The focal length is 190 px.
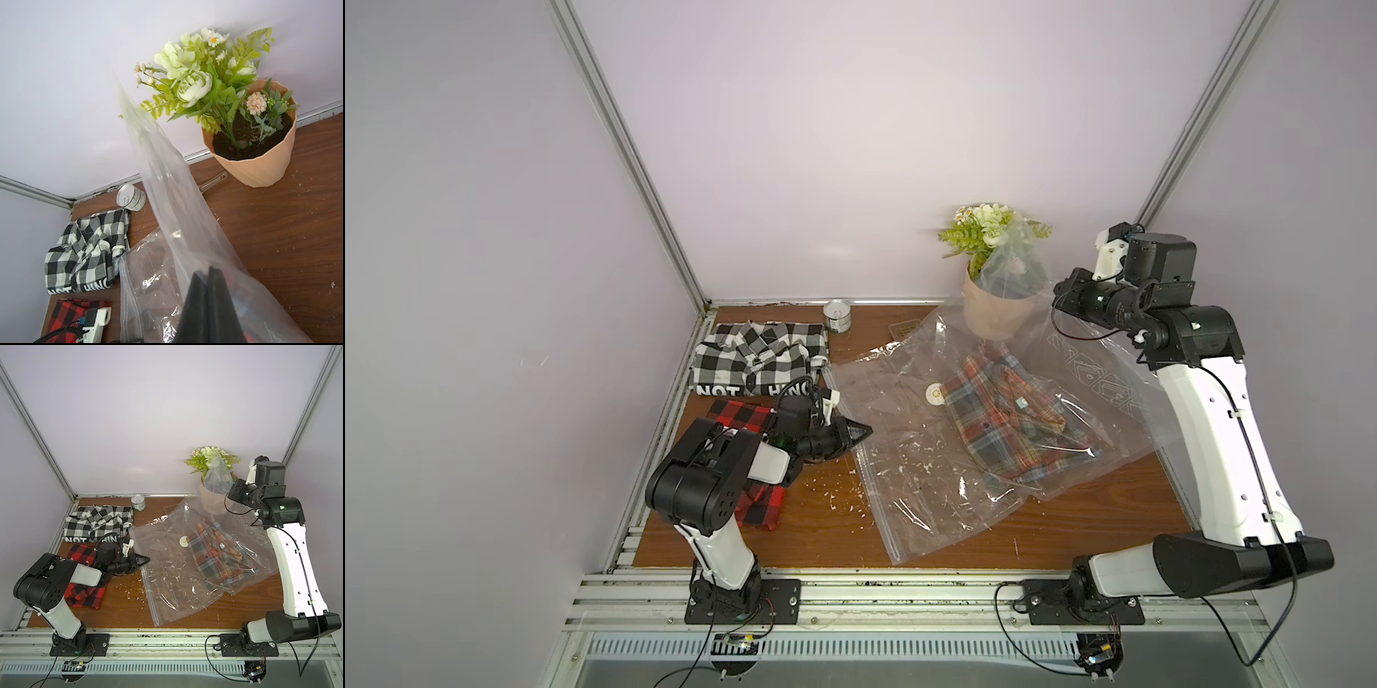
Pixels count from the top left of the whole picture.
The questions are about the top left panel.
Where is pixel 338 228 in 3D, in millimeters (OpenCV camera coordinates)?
(366, 116, 375)

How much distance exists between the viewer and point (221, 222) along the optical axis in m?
0.513

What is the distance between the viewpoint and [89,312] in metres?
0.564

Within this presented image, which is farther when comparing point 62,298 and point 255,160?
point 62,298

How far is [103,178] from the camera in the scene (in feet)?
2.615

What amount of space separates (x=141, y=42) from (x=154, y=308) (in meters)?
0.573

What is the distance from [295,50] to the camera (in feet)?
1.257

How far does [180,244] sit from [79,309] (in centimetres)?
65.1

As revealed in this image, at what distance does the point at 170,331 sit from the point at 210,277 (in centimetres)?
47.8

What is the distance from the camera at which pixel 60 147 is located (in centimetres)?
65.6

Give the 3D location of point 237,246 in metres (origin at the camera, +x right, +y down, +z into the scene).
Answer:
(0.167, 0.175, 0.465)

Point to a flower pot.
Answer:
[252,154]

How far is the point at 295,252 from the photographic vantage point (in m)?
0.395

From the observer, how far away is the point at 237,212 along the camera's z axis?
1.663 feet

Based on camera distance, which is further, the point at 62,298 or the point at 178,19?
the point at 62,298

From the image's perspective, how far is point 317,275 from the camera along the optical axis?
1.171ft

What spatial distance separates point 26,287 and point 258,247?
78.2cm
